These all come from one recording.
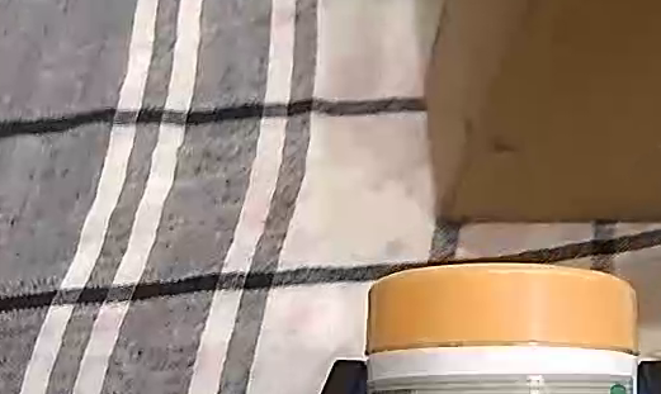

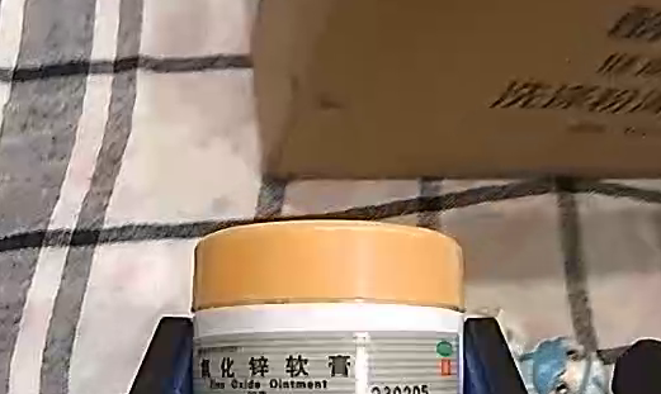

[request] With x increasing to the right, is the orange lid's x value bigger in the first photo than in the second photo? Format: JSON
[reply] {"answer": "yes"}
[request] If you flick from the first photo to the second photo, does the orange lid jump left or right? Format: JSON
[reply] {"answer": "left"}
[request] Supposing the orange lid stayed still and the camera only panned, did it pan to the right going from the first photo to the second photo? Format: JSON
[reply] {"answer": "yes"}
